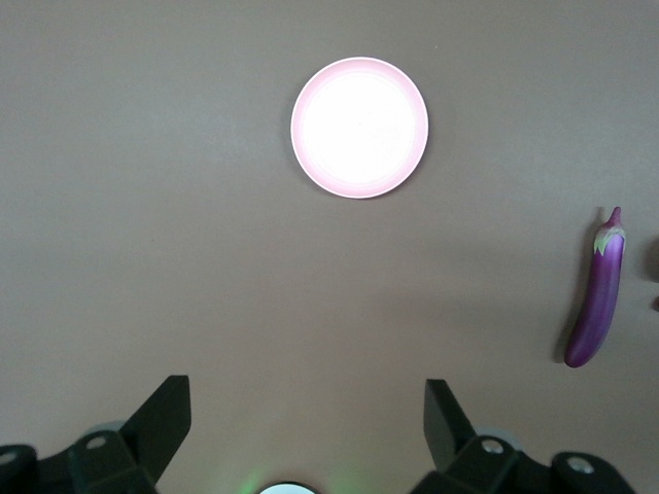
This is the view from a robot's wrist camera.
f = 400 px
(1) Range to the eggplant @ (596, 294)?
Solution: 23.2 in.
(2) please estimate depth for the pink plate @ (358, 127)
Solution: 23.2 in.
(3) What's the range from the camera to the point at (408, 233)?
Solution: 24.4 in.
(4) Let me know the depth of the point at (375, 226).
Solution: 24.5 in.
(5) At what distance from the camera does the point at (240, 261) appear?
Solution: 25.4 in.
